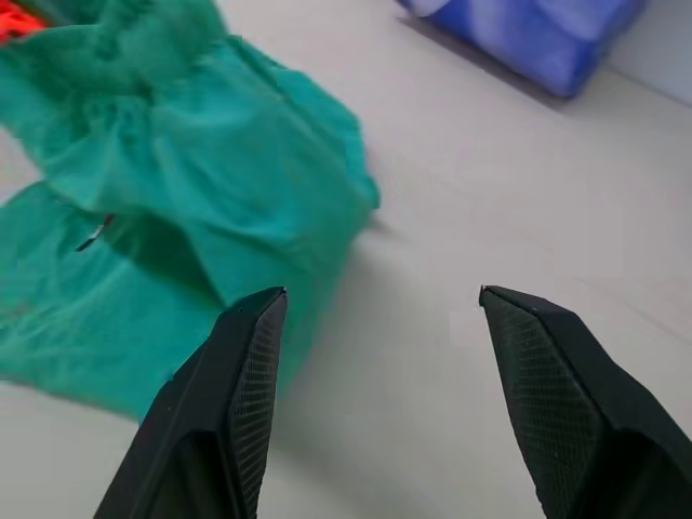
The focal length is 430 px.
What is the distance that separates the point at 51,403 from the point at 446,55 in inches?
18.73

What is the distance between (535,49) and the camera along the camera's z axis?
0.433 m

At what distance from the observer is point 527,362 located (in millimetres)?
79

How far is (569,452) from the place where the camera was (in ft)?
0.214

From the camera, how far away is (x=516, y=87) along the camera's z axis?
463 millimetres

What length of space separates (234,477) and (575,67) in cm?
49.5

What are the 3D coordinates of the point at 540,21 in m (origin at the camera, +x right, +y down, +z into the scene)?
(0.200, -0.245, 0.427)

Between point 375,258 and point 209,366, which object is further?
point 375,258

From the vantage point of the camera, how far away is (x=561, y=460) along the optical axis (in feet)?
0.220

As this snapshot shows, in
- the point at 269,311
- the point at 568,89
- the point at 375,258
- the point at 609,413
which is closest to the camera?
the point at 609,413

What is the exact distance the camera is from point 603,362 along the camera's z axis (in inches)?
2.63

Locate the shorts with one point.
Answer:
(162, 196)

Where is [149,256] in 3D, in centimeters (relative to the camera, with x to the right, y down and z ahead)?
(-9.2, -0.3, 20.6)

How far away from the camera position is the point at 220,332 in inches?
2.96

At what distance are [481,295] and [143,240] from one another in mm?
164

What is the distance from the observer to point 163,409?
0.208 feet

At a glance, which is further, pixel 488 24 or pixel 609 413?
pixel 488 24

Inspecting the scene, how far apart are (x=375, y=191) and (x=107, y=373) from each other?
0.619ft
